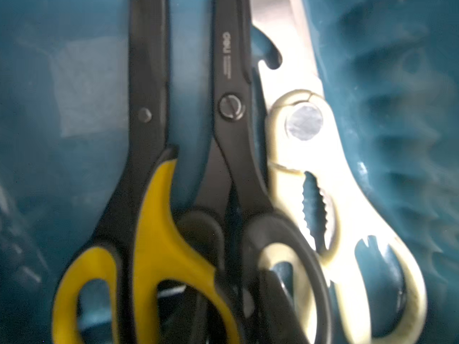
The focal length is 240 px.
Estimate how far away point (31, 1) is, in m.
0.078
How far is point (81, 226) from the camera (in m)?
0.089
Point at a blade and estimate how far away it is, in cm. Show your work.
Pixel: (279, 18)
Edges: (253, 22), (304, 10)
Apparent size = sqrt((304 - 253)**2 + (22 - 10)**2) = 52 px
True size ~ 1.9 cm
Distance from the camera = focal length * true size / apparent size = 240 * 1.9 / 52 = 8.8 cm
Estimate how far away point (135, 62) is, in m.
0.079
